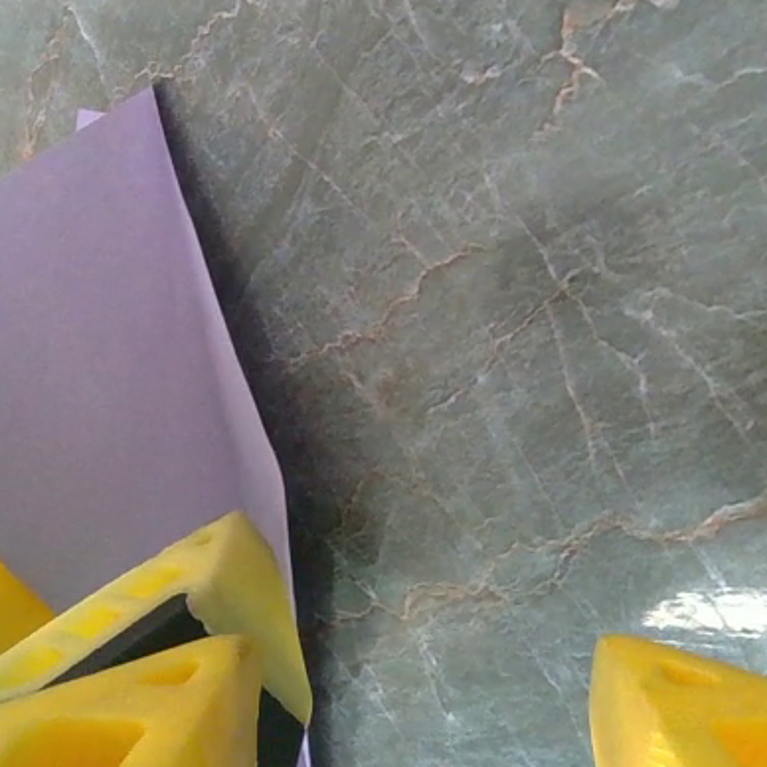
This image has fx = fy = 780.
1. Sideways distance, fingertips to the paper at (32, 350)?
It's 0.087 m left.
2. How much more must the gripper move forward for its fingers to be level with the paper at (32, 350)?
The paper at (32, 350) is 0.087 m ahead.
